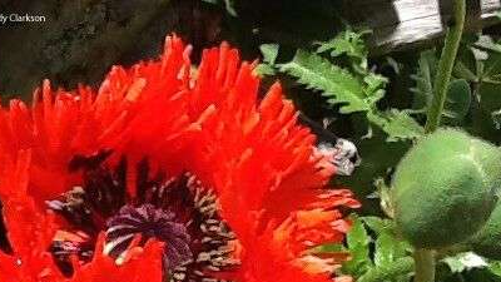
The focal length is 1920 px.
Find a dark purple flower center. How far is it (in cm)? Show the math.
Position in the image: (145, 222)
Opposite edges: (65, 192), (231, 270)
Size in the image = √((231 - 65)² + (270 - 192)²) = 183 px
Actual size ≈ 5.2 cm
Distance = focal length × actual size / size in the image = 1920 × 5.2 / 183 = 54.6 cm
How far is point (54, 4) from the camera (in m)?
0.81
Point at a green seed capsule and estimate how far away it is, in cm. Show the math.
Position in the image: (446, 188)
Opposite edges: (407, 240), (482, 141)
Size in the image = √((482 - 407)² + (240 - 141)²) = 124 px
Actual size ≈ 3.3 cm
Distance = focal length × actual size / size in the image = 1920 × 3.3 / 124 = 51.1 cm
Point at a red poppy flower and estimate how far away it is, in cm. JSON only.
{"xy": [150, 240], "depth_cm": 48.6}
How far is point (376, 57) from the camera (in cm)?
90.9
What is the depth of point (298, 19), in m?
0.85
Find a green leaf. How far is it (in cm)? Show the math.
Position in the image: (332, 82)
Opposite edges: (289, 62), (372, 103)
Size in the image = √((372 - 289)² + (103 - 62)²) = 93 px
Actual size ≈ 3.7 cm
Distance = focal length × actual size / size in the image = 1920 × 3.7 / 93 = 76.4 cm
